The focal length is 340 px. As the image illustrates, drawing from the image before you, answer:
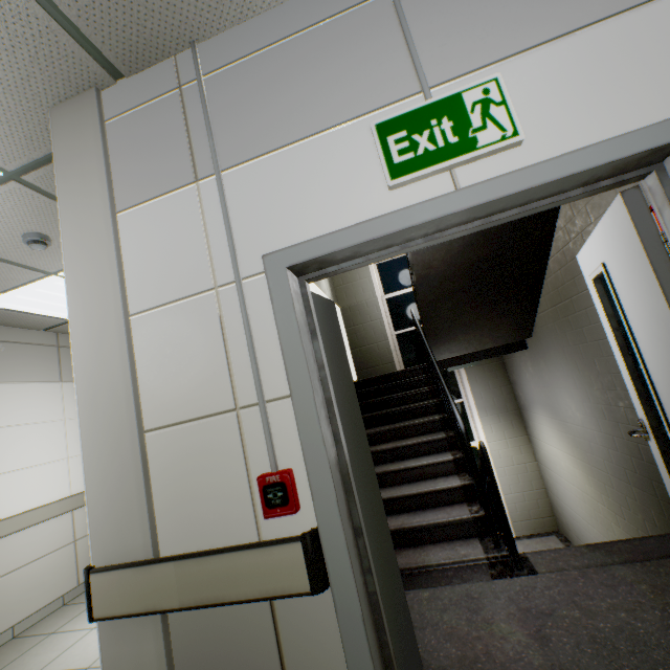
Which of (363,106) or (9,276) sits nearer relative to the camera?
(363,106)

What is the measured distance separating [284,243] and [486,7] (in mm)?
1169

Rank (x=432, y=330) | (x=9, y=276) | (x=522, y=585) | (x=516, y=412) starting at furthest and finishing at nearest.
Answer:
(x=516, y=412) → (x=432, y=330) → (x=9, y=276) → (x=522, y=585)

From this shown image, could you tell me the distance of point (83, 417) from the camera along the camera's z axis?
4.64 ft

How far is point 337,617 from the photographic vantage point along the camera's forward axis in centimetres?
110

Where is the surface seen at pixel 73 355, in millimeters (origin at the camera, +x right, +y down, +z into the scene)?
(-1142, 89, 1465)

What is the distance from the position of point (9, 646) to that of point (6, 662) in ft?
1.16

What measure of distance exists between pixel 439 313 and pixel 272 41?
139 inches

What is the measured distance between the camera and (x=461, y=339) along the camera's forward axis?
4898 millimetres

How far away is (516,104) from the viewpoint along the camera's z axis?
1196 millimetres

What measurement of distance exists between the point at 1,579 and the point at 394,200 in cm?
513

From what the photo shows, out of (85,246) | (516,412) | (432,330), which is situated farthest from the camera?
(516,412)

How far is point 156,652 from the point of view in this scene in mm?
1212

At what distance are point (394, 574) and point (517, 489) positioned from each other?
242 inches

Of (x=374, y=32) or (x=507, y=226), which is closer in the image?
(x=374, y=32)

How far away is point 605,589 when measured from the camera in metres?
2.13

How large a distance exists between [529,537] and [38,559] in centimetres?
745

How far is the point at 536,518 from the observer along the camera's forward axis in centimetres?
632

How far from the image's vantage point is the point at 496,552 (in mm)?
2514

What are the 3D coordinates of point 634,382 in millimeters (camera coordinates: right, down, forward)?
(1661, 264, 1855)

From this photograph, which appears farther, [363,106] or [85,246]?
[85,246]

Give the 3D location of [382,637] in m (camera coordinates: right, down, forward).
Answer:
(0.17, 1.07, 1.18)

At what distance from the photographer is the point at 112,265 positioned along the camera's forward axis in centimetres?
148
